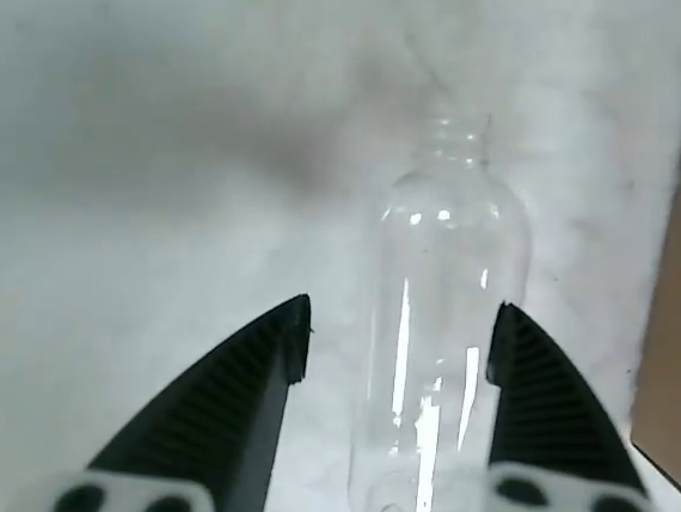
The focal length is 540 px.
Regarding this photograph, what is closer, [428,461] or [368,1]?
[368,1]

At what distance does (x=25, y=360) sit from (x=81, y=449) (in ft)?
0.108

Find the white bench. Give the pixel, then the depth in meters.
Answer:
[139,151], 0.144 meters

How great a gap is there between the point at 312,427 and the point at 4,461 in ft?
0.306

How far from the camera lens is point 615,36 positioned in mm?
146

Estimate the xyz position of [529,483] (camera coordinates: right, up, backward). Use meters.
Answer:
(0.027, -0.033, -0.078)

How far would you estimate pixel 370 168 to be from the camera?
151 millimetres

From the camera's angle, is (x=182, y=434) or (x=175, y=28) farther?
(x=175, y=28)

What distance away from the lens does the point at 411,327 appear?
16.7 centimetres

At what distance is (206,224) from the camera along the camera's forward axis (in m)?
0.151

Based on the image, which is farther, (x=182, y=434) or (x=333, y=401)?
(x=333, y=401)

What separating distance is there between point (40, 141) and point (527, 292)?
0.144 meters

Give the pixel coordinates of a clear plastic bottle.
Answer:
(442, 272)

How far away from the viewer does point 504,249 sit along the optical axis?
0.162 m

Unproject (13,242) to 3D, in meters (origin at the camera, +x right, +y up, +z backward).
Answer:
(-0.088, 0.004, -0.148)

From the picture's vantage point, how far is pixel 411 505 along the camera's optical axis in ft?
0.616

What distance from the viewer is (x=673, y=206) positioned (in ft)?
0.542

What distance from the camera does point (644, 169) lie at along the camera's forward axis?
0.525 ft

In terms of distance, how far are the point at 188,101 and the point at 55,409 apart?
9.9 centimetres
